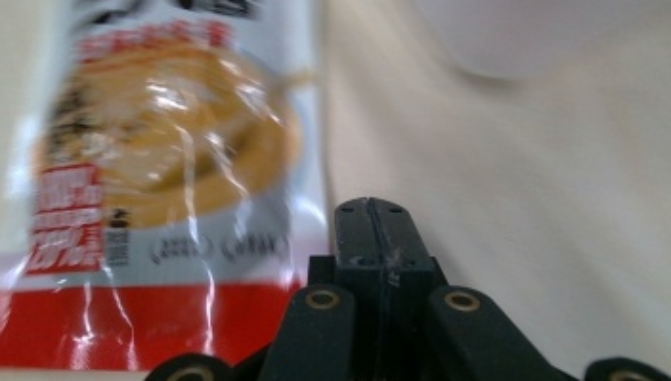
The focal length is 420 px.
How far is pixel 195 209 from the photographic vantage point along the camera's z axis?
0.371 feet

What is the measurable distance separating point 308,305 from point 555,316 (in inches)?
2.88

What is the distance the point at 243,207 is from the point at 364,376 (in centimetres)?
5.7

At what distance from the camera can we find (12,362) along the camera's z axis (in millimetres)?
105

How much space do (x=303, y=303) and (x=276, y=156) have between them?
0.061m

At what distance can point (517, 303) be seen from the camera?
0.351ft

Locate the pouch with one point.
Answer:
(161, 163)

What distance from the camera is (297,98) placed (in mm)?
126

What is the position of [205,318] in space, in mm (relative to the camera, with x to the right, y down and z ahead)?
(-34, 33, 106)

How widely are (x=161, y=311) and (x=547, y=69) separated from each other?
0.429ft

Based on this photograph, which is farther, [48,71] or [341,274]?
[48,71]

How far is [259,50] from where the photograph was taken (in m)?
0.130

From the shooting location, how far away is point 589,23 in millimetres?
131

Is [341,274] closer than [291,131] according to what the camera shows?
Yes

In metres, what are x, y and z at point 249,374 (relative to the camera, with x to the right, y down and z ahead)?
(-0.013, 0.027, 0.060)

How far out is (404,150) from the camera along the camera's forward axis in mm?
121

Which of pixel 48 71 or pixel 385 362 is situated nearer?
pixel 385 362

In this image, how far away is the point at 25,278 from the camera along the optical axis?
0.111 meters
